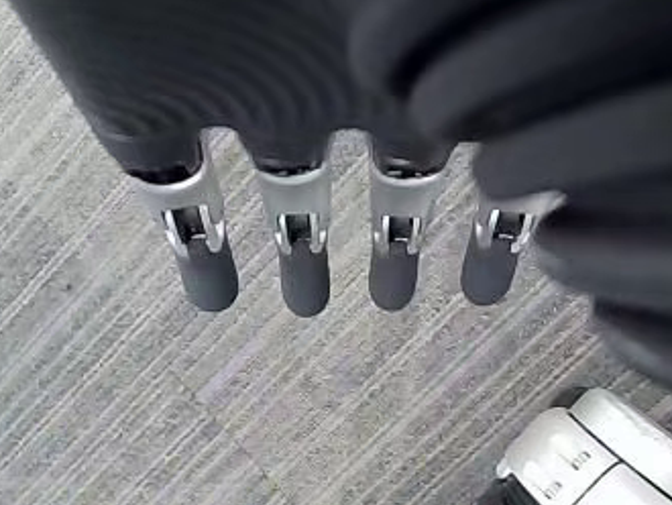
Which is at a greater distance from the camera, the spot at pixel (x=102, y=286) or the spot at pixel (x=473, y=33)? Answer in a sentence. Looking at the spot at pixel (x=102, y=286) and the spot at pixel (x=473, y=33), the one further back is the spot at pixel (x=102, y=286).
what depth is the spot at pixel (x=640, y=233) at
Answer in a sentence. The camera is separated from the spot at pixel (x=640, y=233) by 6.2 cm.
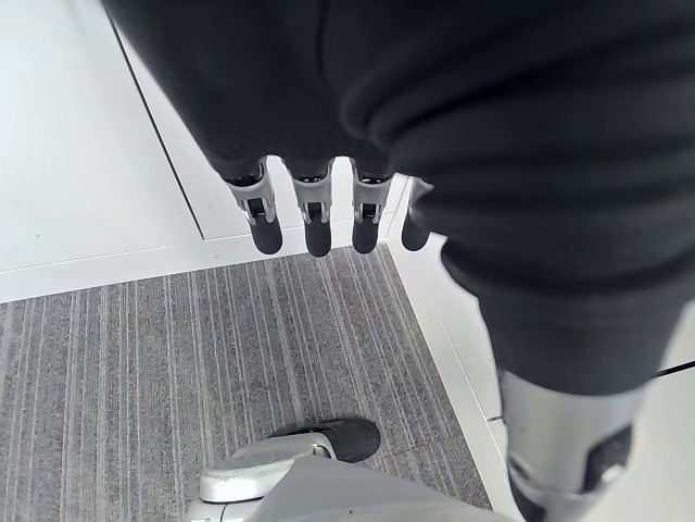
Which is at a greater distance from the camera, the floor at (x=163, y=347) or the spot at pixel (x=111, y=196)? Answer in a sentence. Looking at the floor at (x=163, y=347) and the spot at pixel (x=111, y=196), the one further back is the floor at (x=163, y=347).
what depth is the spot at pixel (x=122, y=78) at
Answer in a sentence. The camera is separated from the spot at pixel (x=122, y=78) by 31.8 cm.
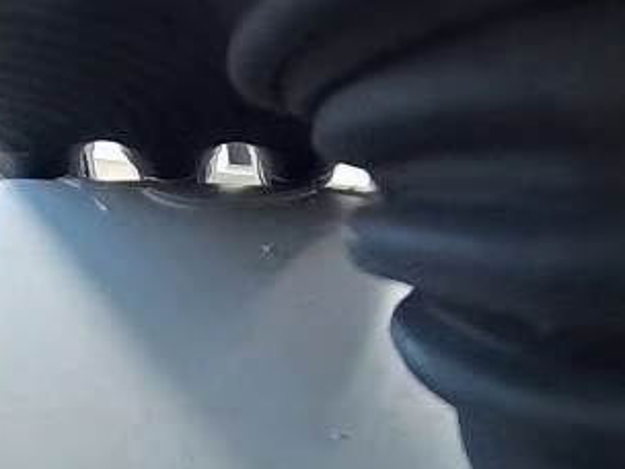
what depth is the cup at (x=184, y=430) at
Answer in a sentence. The camera is separated from the cup at (x=184, y=430) by 7.5 cm.
